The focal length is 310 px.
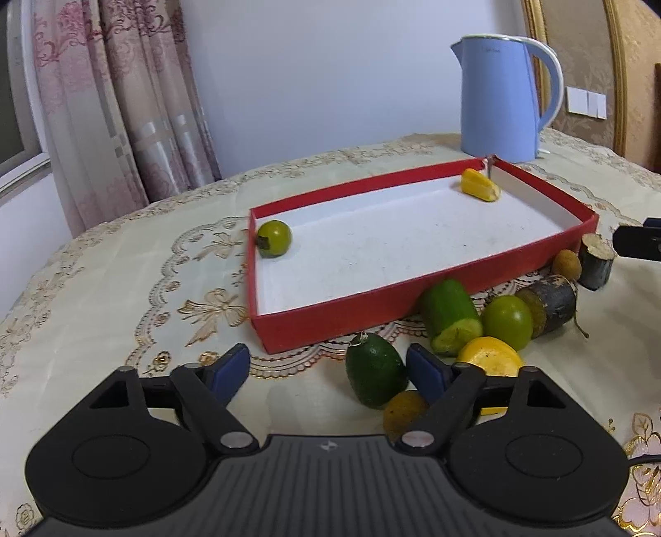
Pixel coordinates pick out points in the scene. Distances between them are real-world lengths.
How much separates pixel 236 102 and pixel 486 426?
135.7 centimetres

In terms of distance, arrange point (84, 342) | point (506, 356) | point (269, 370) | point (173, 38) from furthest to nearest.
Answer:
point (173, 38)
point (84, 342)
point (269, 370)
point (506, 356)

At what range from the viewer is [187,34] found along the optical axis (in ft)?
2.996

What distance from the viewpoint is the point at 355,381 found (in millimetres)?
139

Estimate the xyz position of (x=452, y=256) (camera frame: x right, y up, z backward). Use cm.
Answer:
(10.8, 1.6, -25.4)

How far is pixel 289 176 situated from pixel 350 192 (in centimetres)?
19.8

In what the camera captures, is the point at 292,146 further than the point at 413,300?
Yes

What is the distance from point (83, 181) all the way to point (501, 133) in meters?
1.004

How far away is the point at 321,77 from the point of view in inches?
40.55

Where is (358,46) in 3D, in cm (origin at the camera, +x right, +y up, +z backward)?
(11.6, 87.0, -94.4)

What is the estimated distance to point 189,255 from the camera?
13.59 inches

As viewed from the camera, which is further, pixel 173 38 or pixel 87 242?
pixel 173 38

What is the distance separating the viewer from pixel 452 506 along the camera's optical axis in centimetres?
4.0

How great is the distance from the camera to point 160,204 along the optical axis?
0.551 m

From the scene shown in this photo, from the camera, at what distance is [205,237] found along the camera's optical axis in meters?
0.377

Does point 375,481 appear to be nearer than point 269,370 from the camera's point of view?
Yes

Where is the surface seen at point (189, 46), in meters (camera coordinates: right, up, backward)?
(-0.591, 0.968, -0.948)

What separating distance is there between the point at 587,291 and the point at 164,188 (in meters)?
1.004

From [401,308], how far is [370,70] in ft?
3.750

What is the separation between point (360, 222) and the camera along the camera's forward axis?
328 mm

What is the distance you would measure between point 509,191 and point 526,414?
0.356 meters

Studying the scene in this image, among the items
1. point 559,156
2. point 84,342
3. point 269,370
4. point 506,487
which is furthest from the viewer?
point 559,156

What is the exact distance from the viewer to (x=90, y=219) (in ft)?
2.245
